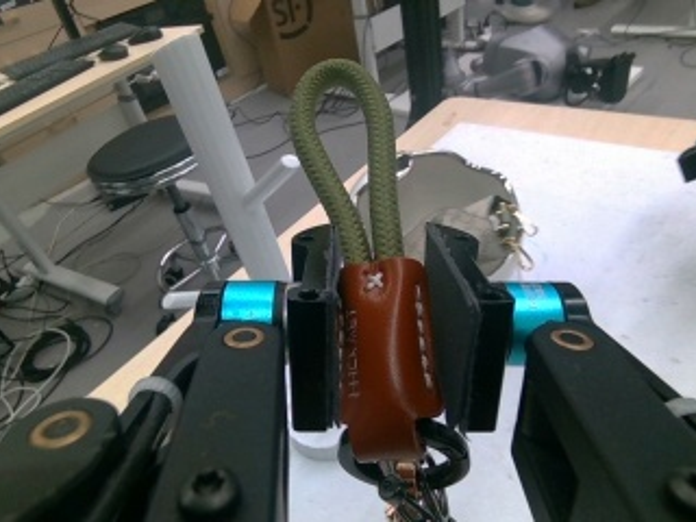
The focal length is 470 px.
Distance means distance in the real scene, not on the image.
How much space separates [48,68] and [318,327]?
161.3cm

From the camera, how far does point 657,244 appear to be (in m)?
0.40

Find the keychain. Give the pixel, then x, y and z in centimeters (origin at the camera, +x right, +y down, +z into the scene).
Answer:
(383,327), at (0.7, 1.3, 9.1)

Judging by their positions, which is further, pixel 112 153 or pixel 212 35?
pixel 212 35

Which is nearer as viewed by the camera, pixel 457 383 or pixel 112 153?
pixel 457 383

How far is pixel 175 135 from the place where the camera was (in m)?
1.09

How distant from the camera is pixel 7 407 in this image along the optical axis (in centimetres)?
124.9

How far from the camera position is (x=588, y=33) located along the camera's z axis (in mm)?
2447

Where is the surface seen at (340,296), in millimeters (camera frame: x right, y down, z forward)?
(-2, 7, 98)

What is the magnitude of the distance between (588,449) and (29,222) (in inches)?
95.41

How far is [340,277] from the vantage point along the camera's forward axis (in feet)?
0.33

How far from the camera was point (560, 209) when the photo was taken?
1.508ft

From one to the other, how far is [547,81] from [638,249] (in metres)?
1.69

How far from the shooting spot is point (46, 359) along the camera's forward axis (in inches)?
53.72

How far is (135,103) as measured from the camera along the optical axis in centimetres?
170.6

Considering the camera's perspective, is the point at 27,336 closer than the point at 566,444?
No

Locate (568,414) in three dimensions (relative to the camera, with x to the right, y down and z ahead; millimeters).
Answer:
(28, 20, 61)

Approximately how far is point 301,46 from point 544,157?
87.58 inches
